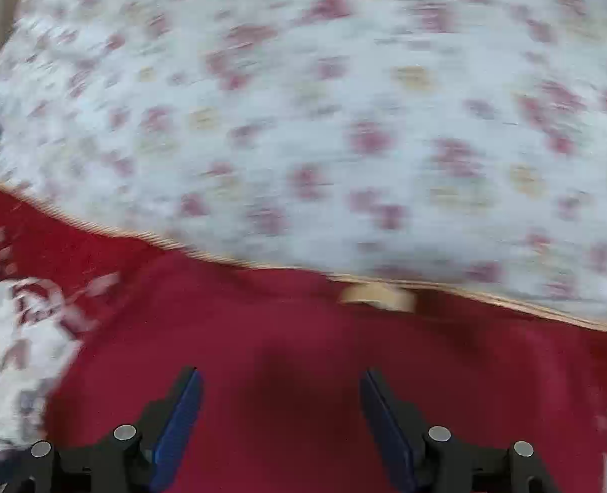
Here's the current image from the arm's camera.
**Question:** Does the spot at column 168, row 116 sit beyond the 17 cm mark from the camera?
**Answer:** Yes

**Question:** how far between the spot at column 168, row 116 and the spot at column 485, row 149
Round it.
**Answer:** Approx. 27 cm

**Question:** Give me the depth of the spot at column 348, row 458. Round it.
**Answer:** Approx. 13 cm

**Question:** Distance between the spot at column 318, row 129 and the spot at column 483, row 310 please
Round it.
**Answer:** Approx. 19 cm

